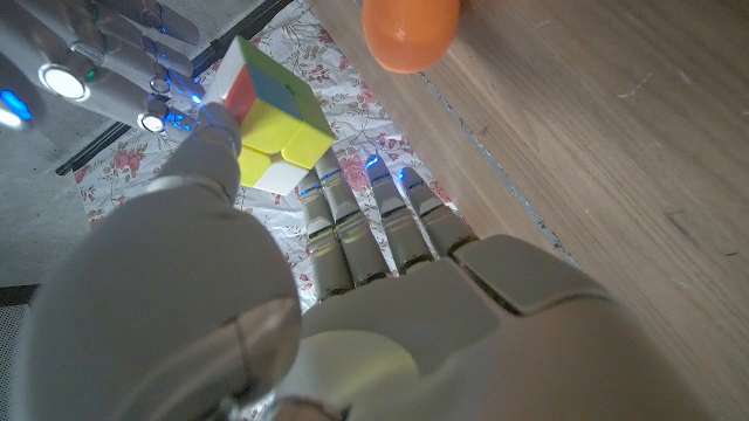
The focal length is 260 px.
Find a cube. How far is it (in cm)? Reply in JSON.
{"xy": [272, 123], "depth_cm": 12.5}
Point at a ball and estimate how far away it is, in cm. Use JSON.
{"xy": [409, 33], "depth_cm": 18.1}
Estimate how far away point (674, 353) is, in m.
0.220
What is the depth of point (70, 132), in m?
0.758
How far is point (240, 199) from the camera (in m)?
0.640
